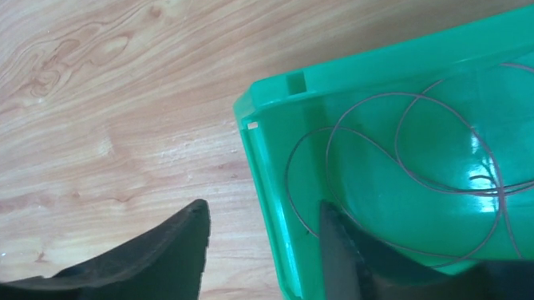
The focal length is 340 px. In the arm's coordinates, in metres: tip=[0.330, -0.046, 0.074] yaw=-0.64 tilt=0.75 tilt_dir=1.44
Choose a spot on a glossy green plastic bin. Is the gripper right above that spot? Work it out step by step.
Glossy green plastic bin: at (274, 138)
Going straight down, the gripper lands at: (280, 195)
Gap right in the image: about -0.005 m
Gap up in the image: about 0.027 m
Image right, in the arm's axes = (cos(yaw), sin(yaw)) = (cos(-0.64), sin(-0.64)) = (0.802, -0.597)
Image up, in the arm's axes = (-sin(yaw), cos(yaw)) = (0.597, 0.802)
Move = gap right * image right + gap up * image up = -0.005 * (0.802, -0.597) + 0.027 * (0.597, 0.802) = (0.012, 0.025) m
New position = tip + move = (0.330, -0.046) + (0.012, 0.025) = (0.342, -0.021) m
Length of the move = sqrt(0.012^2 + 0.025^2) = 0.028 m
Lined up (within 0.02 m)? 0.028 >= 0.02, so no
